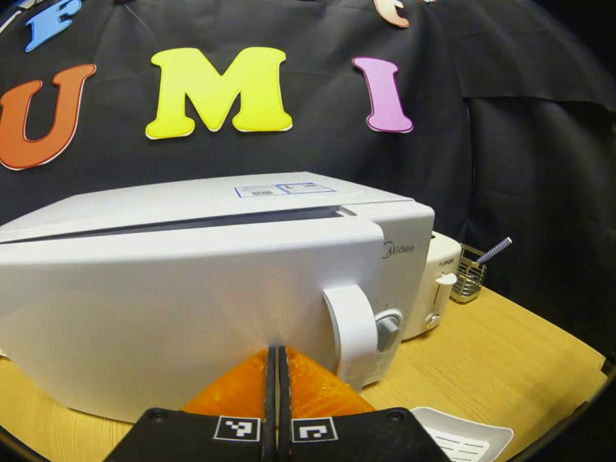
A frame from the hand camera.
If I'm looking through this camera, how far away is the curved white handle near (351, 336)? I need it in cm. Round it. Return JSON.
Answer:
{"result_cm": 12}
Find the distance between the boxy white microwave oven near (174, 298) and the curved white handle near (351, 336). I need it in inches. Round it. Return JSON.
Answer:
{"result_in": 3}
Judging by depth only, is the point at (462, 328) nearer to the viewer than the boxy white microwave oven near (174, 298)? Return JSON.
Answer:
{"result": false}
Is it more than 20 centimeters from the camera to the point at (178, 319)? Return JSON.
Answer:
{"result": false}
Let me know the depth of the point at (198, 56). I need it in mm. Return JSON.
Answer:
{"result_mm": 462}
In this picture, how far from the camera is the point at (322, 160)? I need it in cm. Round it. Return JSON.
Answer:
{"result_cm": 66}
